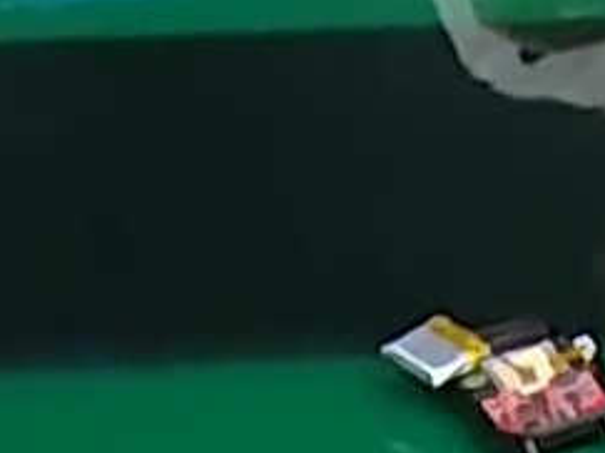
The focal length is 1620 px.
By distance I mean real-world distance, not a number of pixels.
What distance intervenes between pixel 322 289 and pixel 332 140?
128mm

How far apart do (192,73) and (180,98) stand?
0.092 feet

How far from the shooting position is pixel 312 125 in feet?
4.059

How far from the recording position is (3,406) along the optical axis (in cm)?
45.5

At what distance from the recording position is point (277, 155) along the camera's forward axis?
4.154 ft

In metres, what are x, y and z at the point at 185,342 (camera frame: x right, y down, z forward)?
(-0.098, 0.097, 1.381)

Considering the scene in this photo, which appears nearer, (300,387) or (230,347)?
(300,387)

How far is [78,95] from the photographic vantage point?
135.9cm

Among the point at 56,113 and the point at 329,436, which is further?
the point at 56,113

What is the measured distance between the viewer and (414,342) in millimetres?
413

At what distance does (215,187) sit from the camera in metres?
1.317

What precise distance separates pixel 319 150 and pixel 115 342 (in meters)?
0.295

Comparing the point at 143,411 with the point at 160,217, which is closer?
the point at 143,411

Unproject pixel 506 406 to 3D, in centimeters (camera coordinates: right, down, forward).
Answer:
(5.0, 4.4, 40.0)

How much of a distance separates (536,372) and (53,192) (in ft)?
3.376

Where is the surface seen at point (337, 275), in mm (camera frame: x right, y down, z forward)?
(27, 38, 1267)

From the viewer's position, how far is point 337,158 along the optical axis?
122.8 cm

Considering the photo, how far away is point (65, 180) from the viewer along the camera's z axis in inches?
55.13

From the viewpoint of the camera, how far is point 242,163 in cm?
129.0

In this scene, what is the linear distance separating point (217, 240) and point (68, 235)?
0.507ft

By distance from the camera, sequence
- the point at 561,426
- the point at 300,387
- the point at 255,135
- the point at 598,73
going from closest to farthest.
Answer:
the point at 561,426
the point at 300,387
the point at 598,73
the point at 255,135

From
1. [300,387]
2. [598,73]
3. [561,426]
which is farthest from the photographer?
[598,73]
